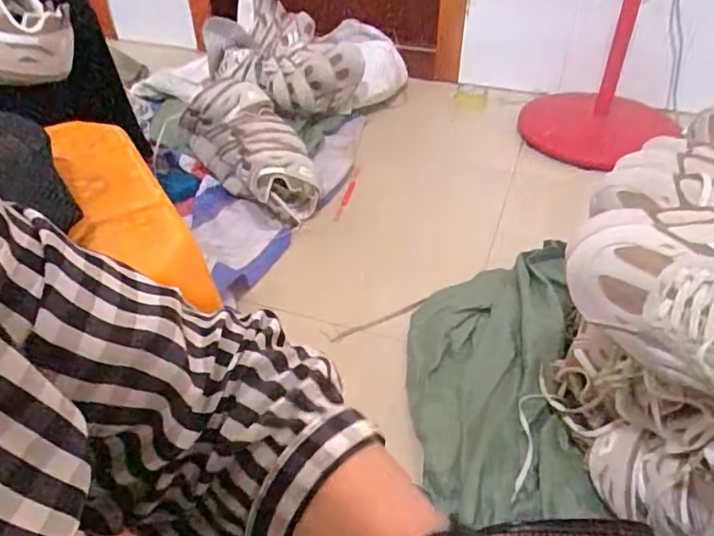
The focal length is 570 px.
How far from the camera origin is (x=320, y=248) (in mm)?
1384

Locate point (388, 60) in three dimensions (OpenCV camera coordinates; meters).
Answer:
(0.121, -0.792, 2.173)

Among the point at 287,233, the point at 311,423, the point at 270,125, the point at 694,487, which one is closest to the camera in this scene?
the point at 311,423

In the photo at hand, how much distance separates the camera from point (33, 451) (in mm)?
193

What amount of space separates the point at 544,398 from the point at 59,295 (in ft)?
2.604

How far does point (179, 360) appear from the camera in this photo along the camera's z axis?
254mm

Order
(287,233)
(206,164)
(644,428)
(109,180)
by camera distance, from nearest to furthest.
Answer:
(109,180) → (644,428) → (287,233) → (206,164)

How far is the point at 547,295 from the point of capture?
1028 mm

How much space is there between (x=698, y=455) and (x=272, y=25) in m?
2.100

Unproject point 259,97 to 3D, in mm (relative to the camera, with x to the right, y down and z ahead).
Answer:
(-273, -473, 1579)

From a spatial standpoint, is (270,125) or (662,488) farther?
(270,125)

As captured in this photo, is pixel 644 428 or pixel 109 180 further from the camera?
pixel 644 428

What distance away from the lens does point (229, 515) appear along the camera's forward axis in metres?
0.288

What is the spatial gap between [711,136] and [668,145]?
1.87 inches

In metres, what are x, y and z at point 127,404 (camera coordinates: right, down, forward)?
(-0.100, 0.060, 0.249)

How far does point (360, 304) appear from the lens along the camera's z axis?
4.607ft

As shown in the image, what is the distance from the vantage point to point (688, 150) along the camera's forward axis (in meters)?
0.642

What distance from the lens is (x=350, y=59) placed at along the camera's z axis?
70.86 inches

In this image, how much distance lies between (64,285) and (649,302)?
0.504m

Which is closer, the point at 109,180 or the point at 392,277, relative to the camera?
the point at 109,180

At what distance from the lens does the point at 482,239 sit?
151.4cm

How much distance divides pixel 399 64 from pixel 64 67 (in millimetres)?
1543

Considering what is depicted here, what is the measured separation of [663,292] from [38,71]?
94.1 centimetres
